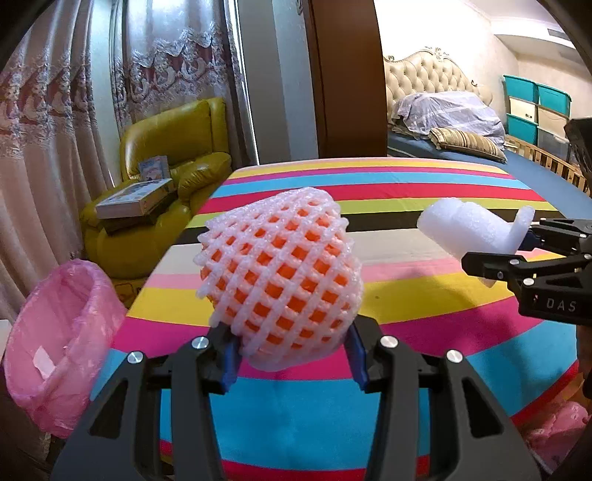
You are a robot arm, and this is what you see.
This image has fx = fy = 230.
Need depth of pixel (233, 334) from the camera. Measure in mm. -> 91 mm
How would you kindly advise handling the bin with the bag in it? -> Hold it by the rim and keep it upright so that nothing spills out.
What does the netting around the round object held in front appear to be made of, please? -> Soft plastic foam
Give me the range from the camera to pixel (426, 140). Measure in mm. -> 1447 mm
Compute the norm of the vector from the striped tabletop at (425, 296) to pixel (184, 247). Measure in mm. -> 316 mm
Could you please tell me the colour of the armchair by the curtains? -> Olive yellow-green
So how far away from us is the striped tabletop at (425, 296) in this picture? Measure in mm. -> 189 mm
